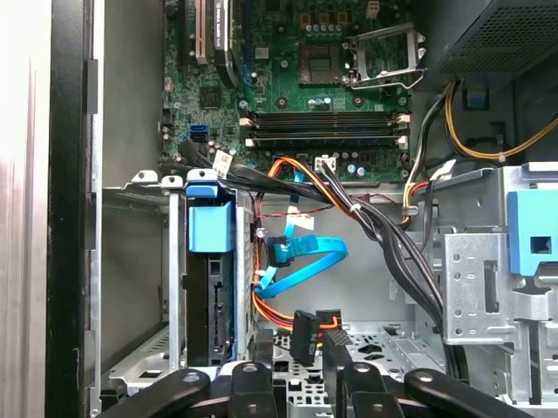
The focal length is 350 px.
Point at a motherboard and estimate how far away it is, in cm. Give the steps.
Pixel: (262, 87)
Opposite edges: (164, 85), (408, 91)
Apparent span = sqrt((408 - 164)^2 + (91 - 85)^2) = 244 px
True span: about 24.0 cm
Depth = focal length * true span / apparent span = 350 * 24.0 / 244 = 34.4 cm
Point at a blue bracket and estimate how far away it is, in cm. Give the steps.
Pixel: (532, 206)
Opposite edges: (532, 189), (532, 276)
Apparent span = 276 - 189 = 87 px
True span: about 4.5 cm
Depth = focal length * true span / apparent span = 350 * 4.5 / 87 = 18.1 cm
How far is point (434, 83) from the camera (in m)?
0.328
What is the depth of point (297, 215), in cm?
29.1
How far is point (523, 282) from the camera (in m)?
0.186
